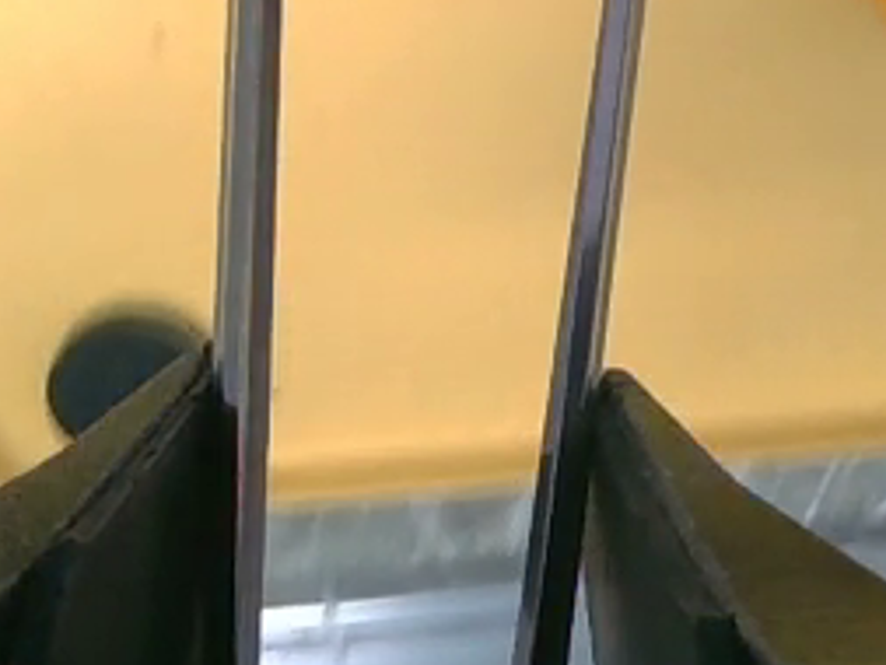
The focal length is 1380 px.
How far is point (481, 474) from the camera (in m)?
0.390
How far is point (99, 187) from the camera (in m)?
0.352
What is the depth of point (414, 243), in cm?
36.3
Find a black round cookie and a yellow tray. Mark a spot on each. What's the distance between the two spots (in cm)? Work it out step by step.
Black round cookie: at (113, 365), depth ~ 36.3 cm
Yellow tray: at (404, 82), depth ~ 34.2 cm
Difference across the image ~ 10.7 cm
Depth difference = 36.3 - 34.2 = 2.1 cm
Total distance = sqrt(difference across the image**2 + depth difference**2) = sqrt(10.7**2 + 2.1**2) = 10.9 cm
